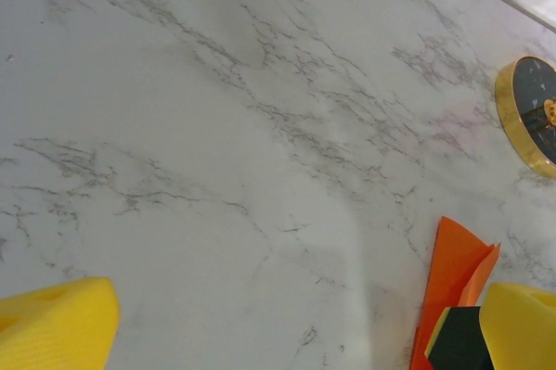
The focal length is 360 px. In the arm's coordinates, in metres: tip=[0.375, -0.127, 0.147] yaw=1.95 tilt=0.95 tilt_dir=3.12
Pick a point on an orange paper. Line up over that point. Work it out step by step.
Orange paper: at (462, 262)
Spot straight below the gripper: (186, 303)
Error right in the picture ~ 0.231 m
Error up in the picture ~ 0.039 m
Picture right, in the arm's axes = (cos(yaw), sin(yaw)) = (cos(1.95), sin(1.95)) = (-0.370, 0.929)
Picture up, in the arm's axes = (-sin(yaw), cos(yaw)) = (-0.929, -0.370)
Move = error right * picture right + error up * picture up = 0.231 * (-0.370, 0.929) + 0.039 * (-0.929, -0.370) = (-0.122, 0.200) m
Goal = tip + move = (0.375, -0.127) + (-0.122, 0.200) = (0.253, 0.073) m
Distance to move = sqrt((-0.122)**2 + 0.200**2) = 0.234 m
Lined up to begin with (within 0.02 m)? 0.234 >= 0.02, so no
